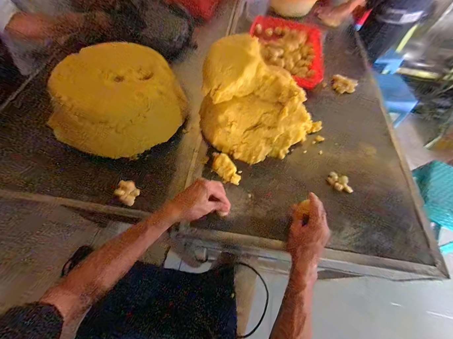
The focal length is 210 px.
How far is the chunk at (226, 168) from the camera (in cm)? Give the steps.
Edges: (212, 155), (239, 182)
True size ≈ 10.1 cm
Apparent size = √((239 − 212)² + (182 − 155)²) = 38 px
Depth = focal length × true size / apparent size = 210 × 10.1 / 38 = 55.8 cm
